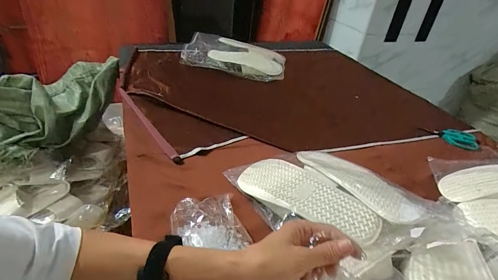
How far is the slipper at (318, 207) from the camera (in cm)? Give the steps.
Opposite edges: (244, 170), (381, 228)
True span parallel to the image plane ≈ 26.5 cm
Span in the image = √((381 - 244)² + (228 - 170)²) = 149 px
Focal length ≈ 290 px
Depth = focal length · true span / span in the image = 290 · 26.5 / 149 = 51.6 cm
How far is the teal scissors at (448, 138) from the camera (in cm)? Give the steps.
Opposite edges: (418, 128), (479, 144)
True span parallel to the image plane ≈ 17.8 cm
Span in the image = √((479 - 418)² + (144 - 128)²) = 63 px
Depth = focal length · true span / span in the image = 290 · 17.8 / 63 = 81.9 cm
